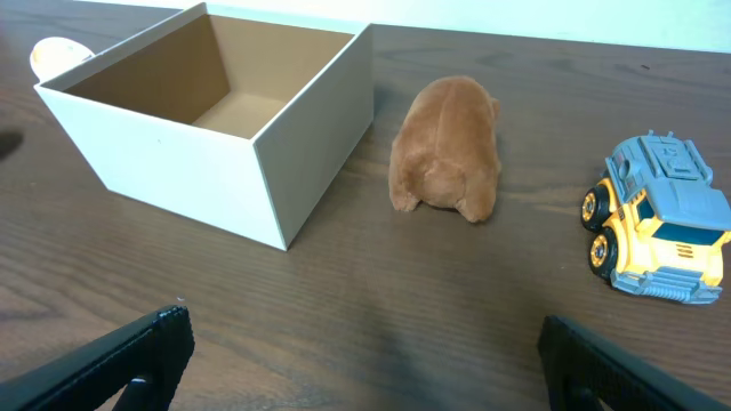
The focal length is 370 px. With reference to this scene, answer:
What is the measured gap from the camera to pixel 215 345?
9.02 inches

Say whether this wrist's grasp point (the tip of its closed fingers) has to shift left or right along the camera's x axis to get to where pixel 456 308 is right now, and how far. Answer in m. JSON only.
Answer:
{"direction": "right", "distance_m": 0.062}

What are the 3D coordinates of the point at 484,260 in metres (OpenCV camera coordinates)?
(0.088, 0.041, 0.267)

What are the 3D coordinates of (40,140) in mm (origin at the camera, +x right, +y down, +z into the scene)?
(-336, -66, 383)

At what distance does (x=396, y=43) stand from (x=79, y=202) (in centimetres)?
42.3

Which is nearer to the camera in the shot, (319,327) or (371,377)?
(371,377)

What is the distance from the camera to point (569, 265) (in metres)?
0.26

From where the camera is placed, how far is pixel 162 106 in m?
0.36

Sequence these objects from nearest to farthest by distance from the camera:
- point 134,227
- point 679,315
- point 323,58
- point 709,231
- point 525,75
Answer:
point 709,231 < point 679,315 < point 134,227 < point 323,58 < point 525,75

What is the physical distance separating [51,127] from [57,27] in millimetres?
326

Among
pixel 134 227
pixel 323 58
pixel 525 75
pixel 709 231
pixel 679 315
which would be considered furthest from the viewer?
pixel 525 75

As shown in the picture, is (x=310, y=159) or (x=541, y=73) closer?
(x=310, y=159)

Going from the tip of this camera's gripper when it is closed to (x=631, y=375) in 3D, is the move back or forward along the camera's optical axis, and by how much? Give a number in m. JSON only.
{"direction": "back", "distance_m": 0.030}

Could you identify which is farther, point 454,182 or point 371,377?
point 454,182

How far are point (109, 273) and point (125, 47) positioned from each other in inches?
7.38

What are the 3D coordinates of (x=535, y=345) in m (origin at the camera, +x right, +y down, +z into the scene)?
(0.105, 0.086, 0.224)

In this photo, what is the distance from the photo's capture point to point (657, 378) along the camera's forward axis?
0.208 ft

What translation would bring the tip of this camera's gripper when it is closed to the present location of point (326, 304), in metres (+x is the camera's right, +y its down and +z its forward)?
(-0.024, 0.032, 0.152)

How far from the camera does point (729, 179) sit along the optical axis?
317mm

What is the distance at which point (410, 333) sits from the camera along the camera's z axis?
0.23 meters

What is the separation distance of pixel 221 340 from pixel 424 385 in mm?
127

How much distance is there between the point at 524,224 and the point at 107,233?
0.33 meters

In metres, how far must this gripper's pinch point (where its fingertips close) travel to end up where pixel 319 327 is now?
0.15

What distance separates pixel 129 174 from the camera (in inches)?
11.43

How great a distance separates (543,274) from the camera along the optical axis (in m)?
0.26

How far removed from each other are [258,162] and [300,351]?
117 millimetres

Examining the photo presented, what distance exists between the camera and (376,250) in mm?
276
